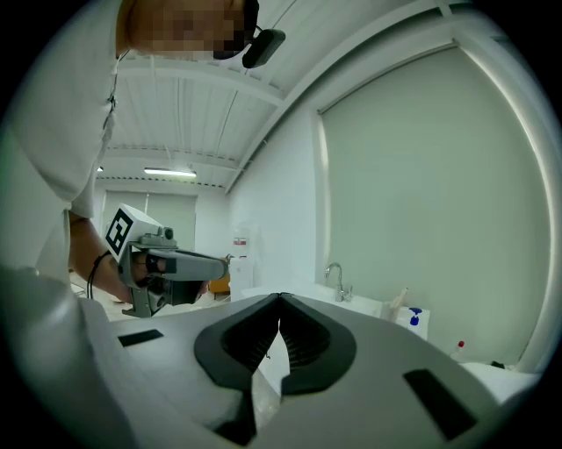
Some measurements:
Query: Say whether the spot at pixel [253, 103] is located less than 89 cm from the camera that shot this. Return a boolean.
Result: false
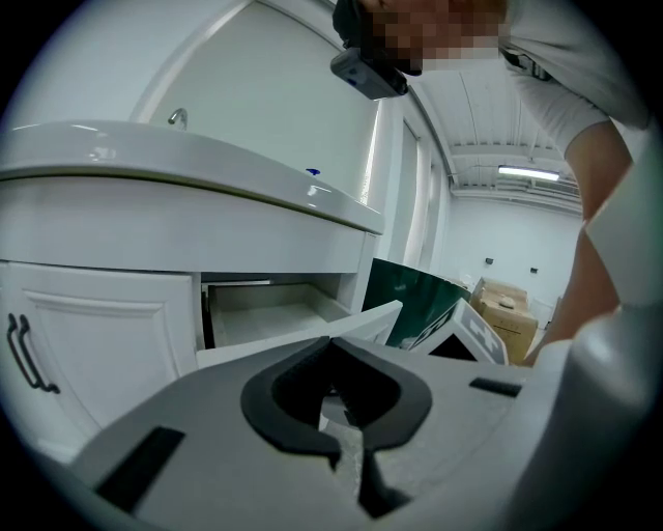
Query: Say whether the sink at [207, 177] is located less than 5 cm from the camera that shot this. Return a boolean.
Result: false
